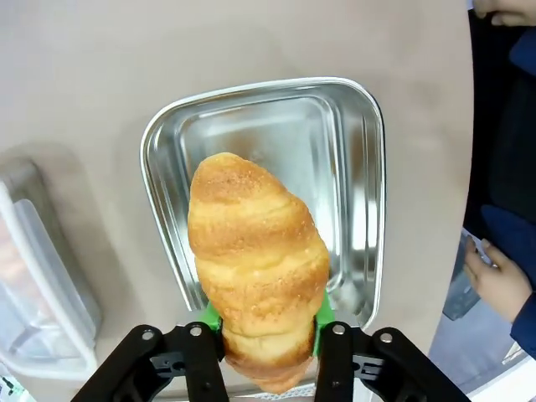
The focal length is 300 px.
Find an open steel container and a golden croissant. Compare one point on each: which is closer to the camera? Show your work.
Open steel container: pixel (352, 210), depth ≈ 20.7 cm
Golden croissant: pixel (255, 264), depth ≈ 9.9 cm
Compare the depths: 9.9 < 20.7
Closer to the camera: golden croissant
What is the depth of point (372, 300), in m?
0.20
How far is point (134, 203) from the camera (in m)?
0.21
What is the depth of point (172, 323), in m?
0.26
